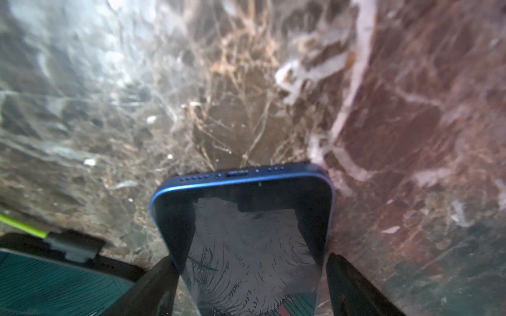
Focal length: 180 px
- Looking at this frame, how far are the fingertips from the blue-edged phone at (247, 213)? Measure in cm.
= 4.0
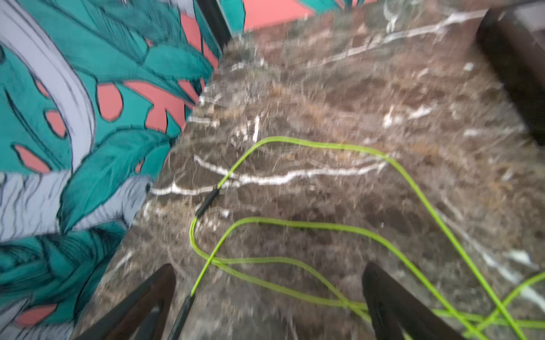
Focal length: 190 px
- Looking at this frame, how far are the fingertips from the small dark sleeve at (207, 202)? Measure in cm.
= 14.2
